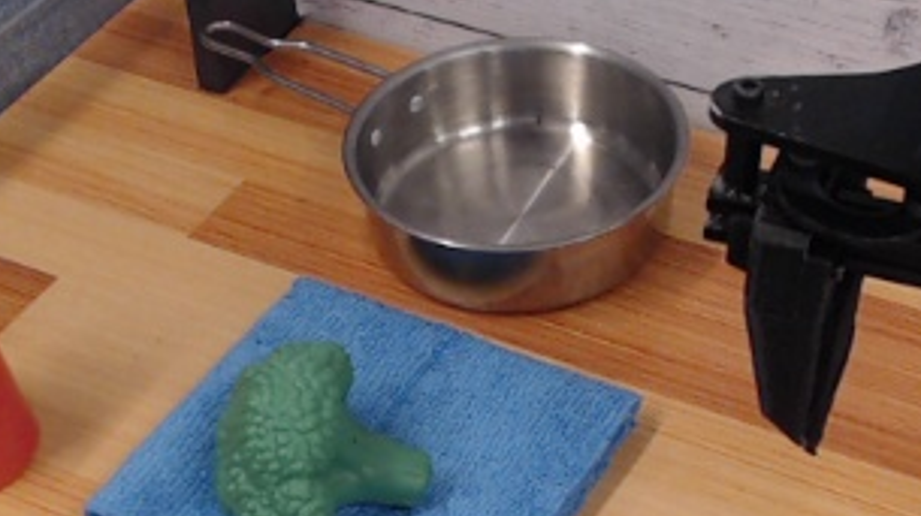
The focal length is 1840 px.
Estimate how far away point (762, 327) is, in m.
0.318
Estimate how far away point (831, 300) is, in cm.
31.1
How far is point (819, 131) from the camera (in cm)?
29.7
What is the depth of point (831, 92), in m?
0.305
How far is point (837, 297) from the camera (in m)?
0.320
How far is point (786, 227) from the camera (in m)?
0.303
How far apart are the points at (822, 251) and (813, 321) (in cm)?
1.4
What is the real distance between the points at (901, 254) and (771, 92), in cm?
3.5
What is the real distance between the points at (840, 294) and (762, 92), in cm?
4.3
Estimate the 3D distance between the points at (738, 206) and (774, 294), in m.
0.016
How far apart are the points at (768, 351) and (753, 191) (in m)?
0.028
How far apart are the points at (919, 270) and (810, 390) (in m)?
0.030
